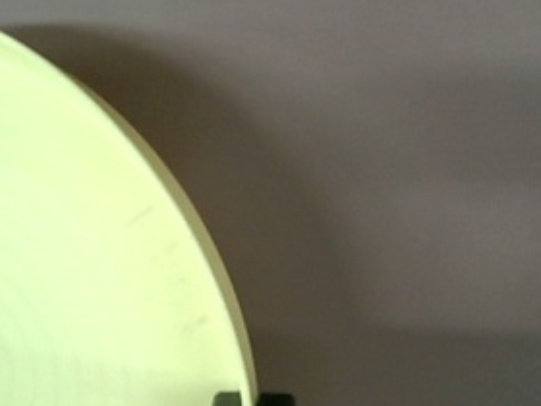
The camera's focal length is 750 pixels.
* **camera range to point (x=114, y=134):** 15.9 centimeters.
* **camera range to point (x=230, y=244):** 20.9 centimeters.
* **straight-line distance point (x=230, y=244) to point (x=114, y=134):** 6.0 centimeters.
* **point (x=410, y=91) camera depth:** 19.3 centimeters.
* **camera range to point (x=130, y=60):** 20.2 centimeters.
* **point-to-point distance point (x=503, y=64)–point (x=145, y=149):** 9.4 centimeters.
